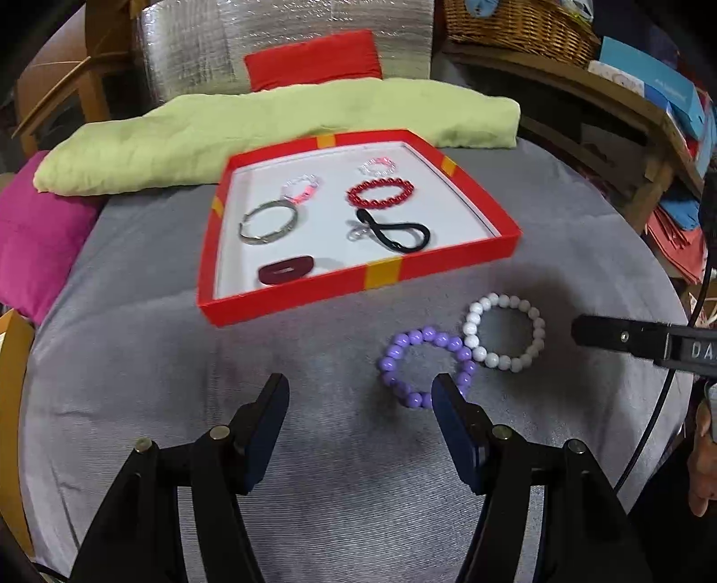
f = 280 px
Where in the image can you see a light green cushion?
(277, 134)
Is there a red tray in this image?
yes
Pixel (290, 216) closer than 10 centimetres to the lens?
no
